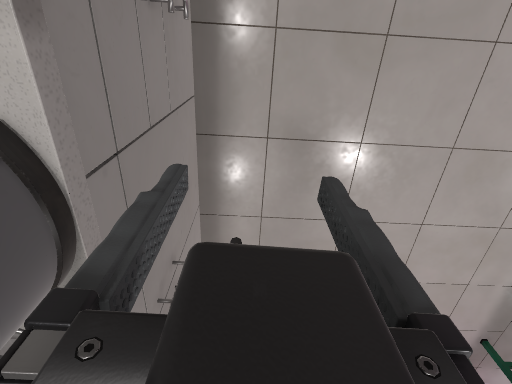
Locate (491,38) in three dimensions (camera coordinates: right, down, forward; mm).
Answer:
(847, -552, 980)

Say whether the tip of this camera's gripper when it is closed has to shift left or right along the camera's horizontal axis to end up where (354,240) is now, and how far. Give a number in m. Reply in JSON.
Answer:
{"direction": "right", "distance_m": 0.041}

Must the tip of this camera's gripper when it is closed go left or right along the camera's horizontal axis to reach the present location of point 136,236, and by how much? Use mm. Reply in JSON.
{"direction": "left", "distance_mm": 43}

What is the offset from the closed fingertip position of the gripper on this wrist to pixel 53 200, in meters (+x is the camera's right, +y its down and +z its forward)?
(-0.166, 0.013, 0.056)

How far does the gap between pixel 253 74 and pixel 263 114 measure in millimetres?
154

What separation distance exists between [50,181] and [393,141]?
1.215 meters

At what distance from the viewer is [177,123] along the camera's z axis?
72.9cm

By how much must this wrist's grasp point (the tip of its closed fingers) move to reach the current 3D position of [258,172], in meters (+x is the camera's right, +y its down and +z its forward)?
(0.012, -0.082, 1.052)

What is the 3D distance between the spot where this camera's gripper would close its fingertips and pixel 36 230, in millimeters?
177

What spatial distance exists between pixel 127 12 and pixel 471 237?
1699 mm

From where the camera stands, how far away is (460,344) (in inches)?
2.77

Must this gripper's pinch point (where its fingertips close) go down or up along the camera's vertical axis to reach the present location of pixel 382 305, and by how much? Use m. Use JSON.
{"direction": "down", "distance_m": 0.042}

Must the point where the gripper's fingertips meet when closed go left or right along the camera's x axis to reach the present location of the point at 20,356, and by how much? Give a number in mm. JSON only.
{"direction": "left", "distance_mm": 49}

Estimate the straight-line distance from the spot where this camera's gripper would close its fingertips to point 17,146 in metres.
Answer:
0.188

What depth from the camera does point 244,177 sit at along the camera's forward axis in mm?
1231

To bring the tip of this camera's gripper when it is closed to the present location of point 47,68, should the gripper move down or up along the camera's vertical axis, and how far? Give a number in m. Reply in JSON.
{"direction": "up", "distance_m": 0.089}

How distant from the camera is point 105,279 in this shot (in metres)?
0.080

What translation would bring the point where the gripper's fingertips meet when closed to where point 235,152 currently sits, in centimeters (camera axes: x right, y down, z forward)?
(-8.8, -16.5, 100.8)

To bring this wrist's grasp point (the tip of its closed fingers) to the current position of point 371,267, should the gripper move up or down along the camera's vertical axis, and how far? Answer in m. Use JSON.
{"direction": "down", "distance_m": 0.033}

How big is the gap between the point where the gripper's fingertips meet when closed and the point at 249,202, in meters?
1.125
